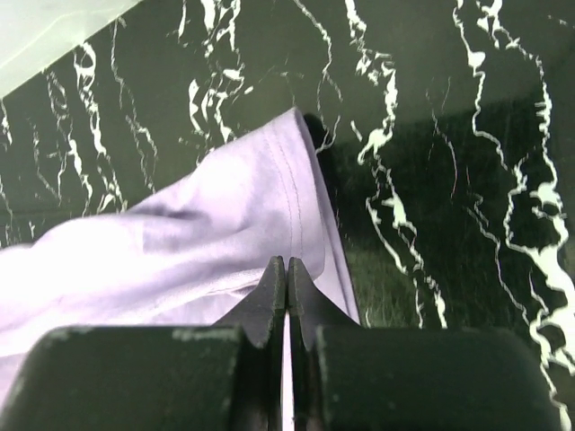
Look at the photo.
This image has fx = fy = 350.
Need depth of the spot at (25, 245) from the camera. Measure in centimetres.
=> 32.3
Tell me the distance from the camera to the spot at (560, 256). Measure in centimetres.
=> 15.5
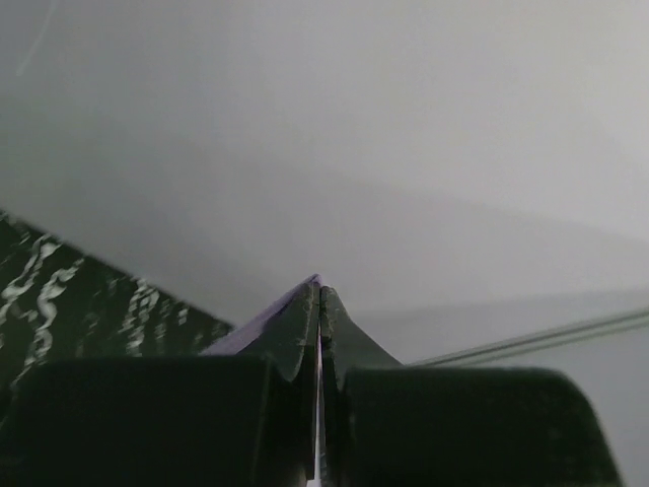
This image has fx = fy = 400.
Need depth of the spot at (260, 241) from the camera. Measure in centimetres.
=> 58.6
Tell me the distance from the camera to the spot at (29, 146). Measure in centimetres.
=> 43.8
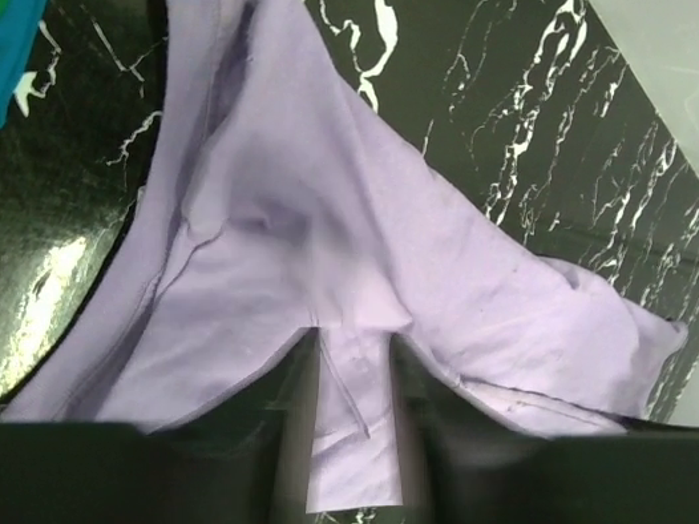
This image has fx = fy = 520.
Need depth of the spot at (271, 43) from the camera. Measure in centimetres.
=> 21.2
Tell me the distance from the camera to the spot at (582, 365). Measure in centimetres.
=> 49.1
